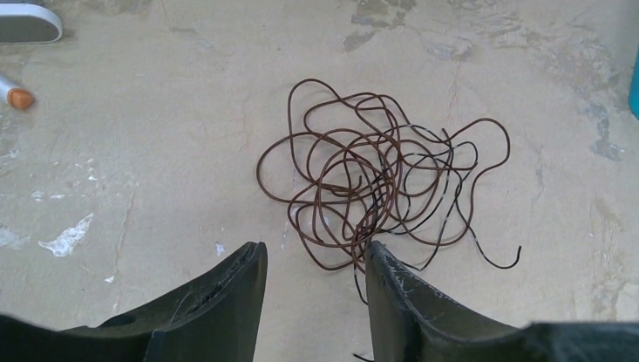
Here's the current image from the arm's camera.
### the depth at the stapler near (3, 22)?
Approx. 23.5 cm.

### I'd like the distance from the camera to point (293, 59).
Approx. 29.0 cm.

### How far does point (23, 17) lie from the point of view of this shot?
Approx. 23.4 cm.

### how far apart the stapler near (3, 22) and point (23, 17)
Approx. 1.2 cm.

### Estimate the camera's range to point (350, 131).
Approx. 28.1 cm.

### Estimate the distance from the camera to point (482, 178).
Approx. 29.2 cm.

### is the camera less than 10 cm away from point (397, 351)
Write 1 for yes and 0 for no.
1

